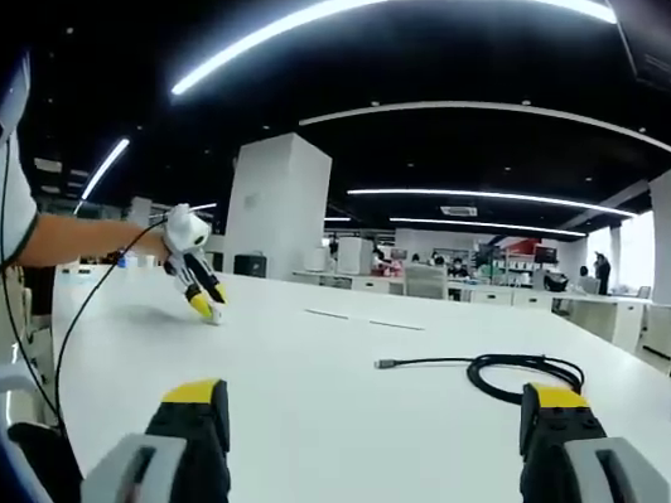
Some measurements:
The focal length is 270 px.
Is the surface at (419, 289) nearer the camera than the surface at (245, 310), or is it the reverse?
The surface at (245, 310).
Could you estimate how far the surface at (455, 448) is from the camera? No need to be exact.
Approximately 14 cm.
I need to know: is the surface at (244, 419) over 8 cm from the camera? (yes/no)
Yes.
